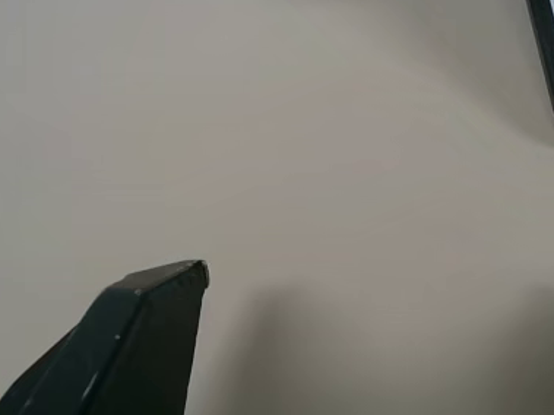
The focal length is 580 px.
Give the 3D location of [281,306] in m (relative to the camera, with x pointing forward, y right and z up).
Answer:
(0.117, 0.001, -0.020)

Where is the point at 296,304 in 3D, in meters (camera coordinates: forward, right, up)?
(0.116, 0.004, -0.020)

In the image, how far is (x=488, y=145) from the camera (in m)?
0.135

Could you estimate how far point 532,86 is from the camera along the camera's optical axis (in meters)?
0.144

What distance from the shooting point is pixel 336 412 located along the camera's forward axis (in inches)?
3.83

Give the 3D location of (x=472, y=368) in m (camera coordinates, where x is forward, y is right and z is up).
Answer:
(0.097, 0.034, -0.028)

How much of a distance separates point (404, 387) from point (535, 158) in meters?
0.066

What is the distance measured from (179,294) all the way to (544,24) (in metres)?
0.104

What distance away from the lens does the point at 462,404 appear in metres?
0.092

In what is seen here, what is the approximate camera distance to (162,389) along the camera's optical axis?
0.078m

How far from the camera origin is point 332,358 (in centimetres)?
10.5

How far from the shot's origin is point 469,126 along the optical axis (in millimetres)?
140

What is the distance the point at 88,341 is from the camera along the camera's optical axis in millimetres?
69

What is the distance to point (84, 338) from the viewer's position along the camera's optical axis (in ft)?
0.226
